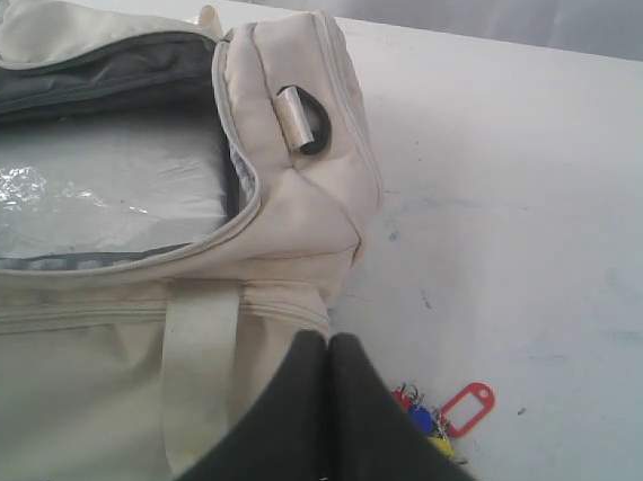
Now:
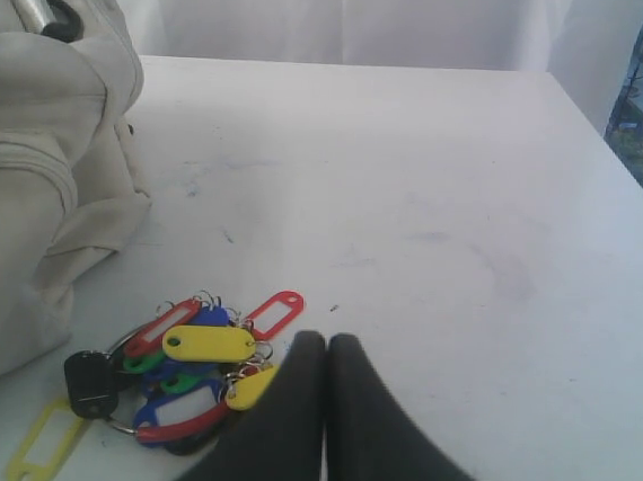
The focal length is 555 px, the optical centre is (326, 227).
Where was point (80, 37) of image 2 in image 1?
[329, 147]
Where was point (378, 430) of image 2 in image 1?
on the gripper
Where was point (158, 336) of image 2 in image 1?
hidden
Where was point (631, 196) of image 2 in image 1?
out of view
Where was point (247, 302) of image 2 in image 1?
[443, 389]
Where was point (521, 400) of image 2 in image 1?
out of view
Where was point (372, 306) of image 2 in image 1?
[560, 419]
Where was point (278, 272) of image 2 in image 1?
[471, 355]
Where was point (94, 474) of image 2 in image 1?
out of view
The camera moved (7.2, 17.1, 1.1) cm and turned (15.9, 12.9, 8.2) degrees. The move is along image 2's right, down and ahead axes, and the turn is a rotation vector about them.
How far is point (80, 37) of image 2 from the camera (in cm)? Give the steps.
Same point in image 1: (329, 147)
Lens distortion: small
Without the rotation = (329, 147) rotated by (-15.9, -12.9, -8.2) degrees = (201, 312)
Disparity in y = 312 - 37 = 275 px
Pixels from centre = 312 - 227 = 85 px
Depth = (focal length × move down - pixels from centre × move ahead) / disparity = (555 × 17.1 - 85 × 1.1) / 275 = (9490.5 - 93.5) / 275 = 9397 / 275 = 34.2 cm
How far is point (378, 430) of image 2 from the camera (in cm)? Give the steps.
Same point in image 1: it moves with the camera, so can't triangulate
Depth by eye ≈ 8.0 cm
